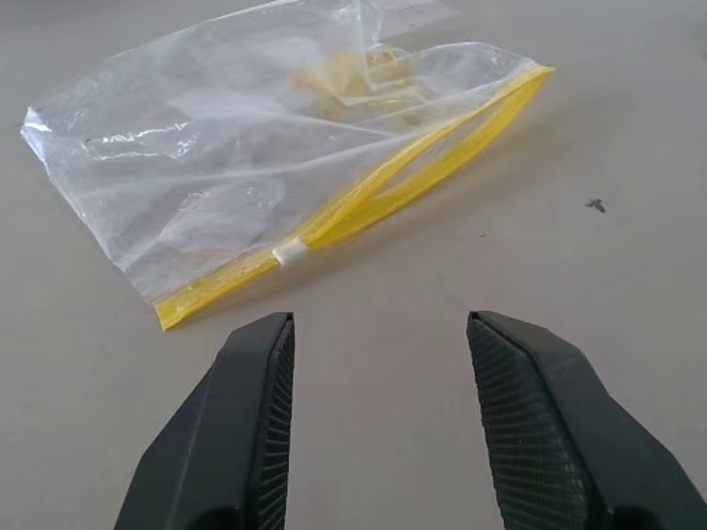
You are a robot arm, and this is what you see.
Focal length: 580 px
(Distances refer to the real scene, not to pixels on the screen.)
Prompt: Measure how far the point at 356,198 and the point at 19,177 are from each other.
Response: Looks like 18.8 centimetres.

Prompt: Compare the point at 356,198 with the point at 19,177: which one is closer to the camera?
Response: Should be the point at 356,198.

Prompt: Compute the depth difference, the point at 267,253 minus the point at 244,331.
Response: Something like 14.5 centimetres.

Prompt: Which is the more distant of the point at 137,292 and the point at 231,359?
Response: The point at 137,292 is further away.

Prompt: So how far away from us is the point at 307,254 in this picture?
Response: The point at 307,254 sits about 23.9 centimetres away.

